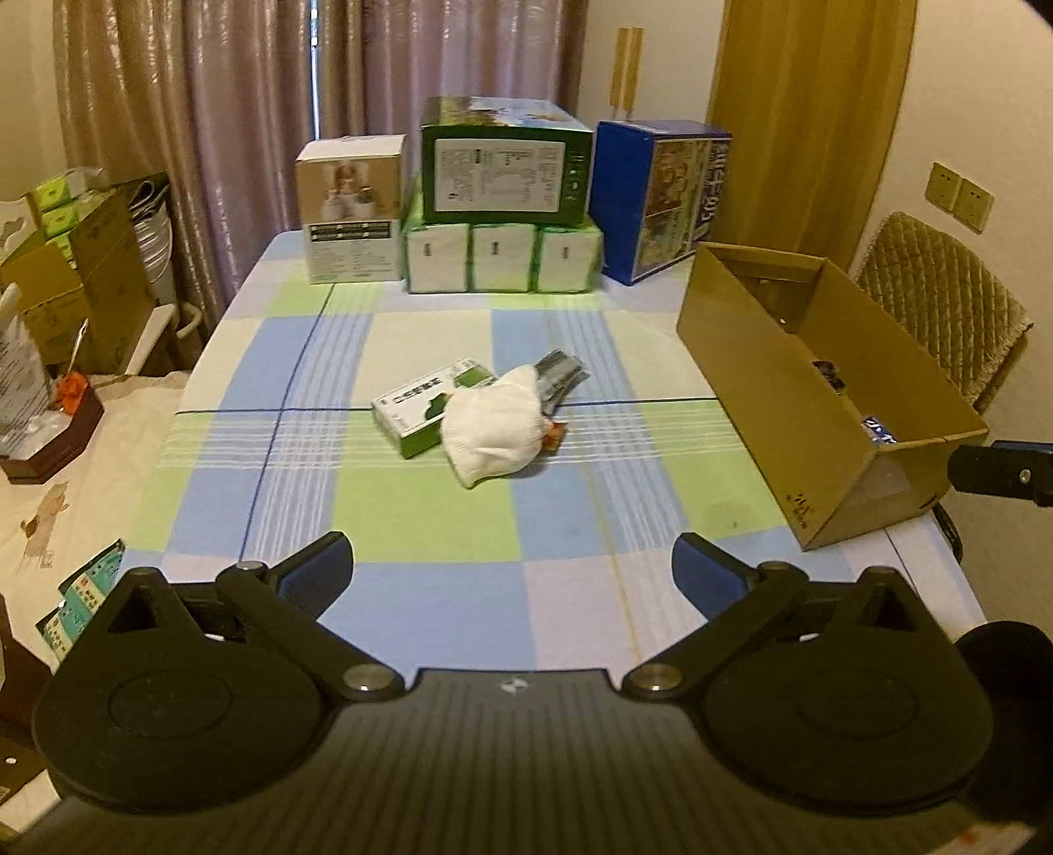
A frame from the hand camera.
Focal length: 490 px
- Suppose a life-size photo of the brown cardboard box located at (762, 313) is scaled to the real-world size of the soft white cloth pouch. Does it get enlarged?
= no
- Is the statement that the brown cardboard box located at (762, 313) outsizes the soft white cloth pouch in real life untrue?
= no
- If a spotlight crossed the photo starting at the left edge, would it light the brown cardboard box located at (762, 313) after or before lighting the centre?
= after
